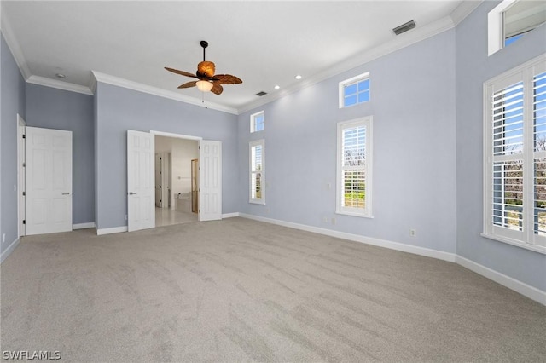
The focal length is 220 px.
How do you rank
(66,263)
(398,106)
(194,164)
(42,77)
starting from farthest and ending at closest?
1. (194,164)
2. (42,77)
3. (398,106)
4. (66,263)

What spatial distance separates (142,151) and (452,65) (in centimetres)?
628

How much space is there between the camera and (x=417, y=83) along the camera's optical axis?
12.0ft

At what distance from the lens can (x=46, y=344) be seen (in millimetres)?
1654

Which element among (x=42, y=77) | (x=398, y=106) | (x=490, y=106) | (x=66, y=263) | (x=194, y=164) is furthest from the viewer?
(x=194, y=164)

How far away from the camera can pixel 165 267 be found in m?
3.13

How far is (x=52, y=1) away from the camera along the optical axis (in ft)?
9.68

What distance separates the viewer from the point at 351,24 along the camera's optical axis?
342 cm

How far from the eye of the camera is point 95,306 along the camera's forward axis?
215 centimetres

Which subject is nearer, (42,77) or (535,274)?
(535,274)

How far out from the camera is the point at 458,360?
153 centimetres

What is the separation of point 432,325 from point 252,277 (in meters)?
1.84

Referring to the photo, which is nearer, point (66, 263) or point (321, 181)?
point (66, 263)

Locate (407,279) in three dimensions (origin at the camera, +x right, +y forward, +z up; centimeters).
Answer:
(164, 275, -120)

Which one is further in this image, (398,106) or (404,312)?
(398,106)

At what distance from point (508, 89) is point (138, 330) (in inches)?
175

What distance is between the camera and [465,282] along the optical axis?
2666mm

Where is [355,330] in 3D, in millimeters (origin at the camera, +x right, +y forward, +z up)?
(665, 1817, -1203)

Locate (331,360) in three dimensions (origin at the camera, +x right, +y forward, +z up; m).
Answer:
(0.39, 1.51, -1.20)

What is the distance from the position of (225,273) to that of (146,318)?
1094mm

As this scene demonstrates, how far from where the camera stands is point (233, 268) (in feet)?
10.1

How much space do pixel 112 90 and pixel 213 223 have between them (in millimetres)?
3987

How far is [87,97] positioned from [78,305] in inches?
224
